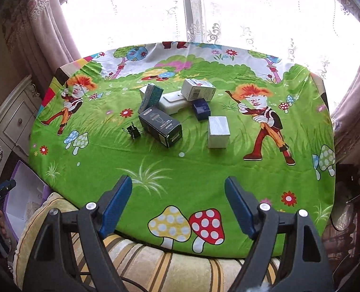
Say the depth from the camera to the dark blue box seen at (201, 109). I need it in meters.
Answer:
Approximately 0.296 meters.
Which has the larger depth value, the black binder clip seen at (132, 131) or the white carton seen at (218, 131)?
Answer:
Probably the black binder clip.
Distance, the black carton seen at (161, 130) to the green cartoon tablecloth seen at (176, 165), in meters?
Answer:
About 0.067 meters, straight-line.
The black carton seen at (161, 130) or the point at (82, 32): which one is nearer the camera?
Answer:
The black carton seen at (161, 130) is closest.
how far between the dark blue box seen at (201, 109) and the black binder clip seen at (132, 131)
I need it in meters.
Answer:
About 0.148 meters, straight-line.
